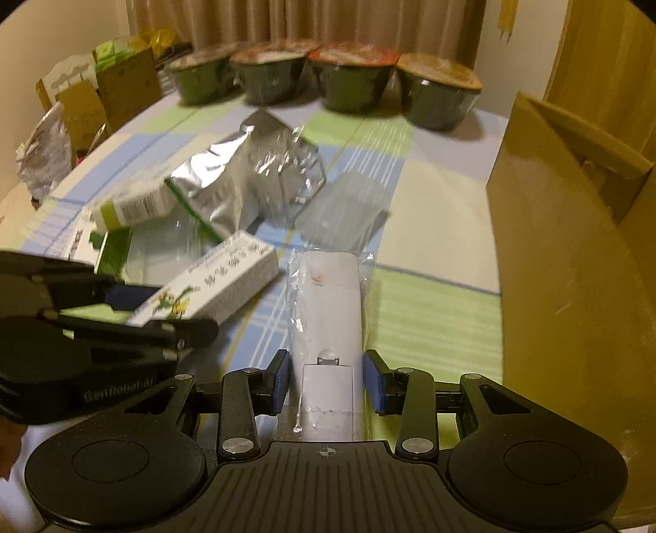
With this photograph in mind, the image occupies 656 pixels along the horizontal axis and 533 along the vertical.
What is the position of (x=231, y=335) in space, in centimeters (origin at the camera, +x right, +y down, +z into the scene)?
(-6.5, 3.5, 20.2)

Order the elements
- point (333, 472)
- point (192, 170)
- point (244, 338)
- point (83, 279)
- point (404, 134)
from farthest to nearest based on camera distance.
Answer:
point (404, 134) > point (192, 170) > point (244, 338) > point (83, 279) > point (333, 472)

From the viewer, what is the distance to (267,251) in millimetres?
214

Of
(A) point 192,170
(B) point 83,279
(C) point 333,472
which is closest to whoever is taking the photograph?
(C) point 333,472

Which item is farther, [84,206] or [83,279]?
[84,206]

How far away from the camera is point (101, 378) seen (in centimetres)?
8.0

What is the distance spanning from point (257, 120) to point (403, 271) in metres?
0.199

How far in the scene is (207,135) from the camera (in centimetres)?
37.7

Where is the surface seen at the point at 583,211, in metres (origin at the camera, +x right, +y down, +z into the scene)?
(0.130, -0.037, 0.112)

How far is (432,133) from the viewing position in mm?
387

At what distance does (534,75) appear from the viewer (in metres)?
0.438

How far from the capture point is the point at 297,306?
0.156 meters

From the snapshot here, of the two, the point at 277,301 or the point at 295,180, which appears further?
the point at 295,180

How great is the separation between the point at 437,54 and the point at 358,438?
1.443m

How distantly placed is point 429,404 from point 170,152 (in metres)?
0.425

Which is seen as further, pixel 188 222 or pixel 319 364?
pixel 188 222

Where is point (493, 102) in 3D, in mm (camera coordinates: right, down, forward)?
(520, -566, 728)

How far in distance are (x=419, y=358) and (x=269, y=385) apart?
0.407 feet

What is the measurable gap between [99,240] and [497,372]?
33.6cm

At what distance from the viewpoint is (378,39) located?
1.020 meters

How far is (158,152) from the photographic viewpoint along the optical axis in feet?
1.167

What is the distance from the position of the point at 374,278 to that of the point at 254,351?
10.4 cm

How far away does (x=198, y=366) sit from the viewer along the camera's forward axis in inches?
7.33
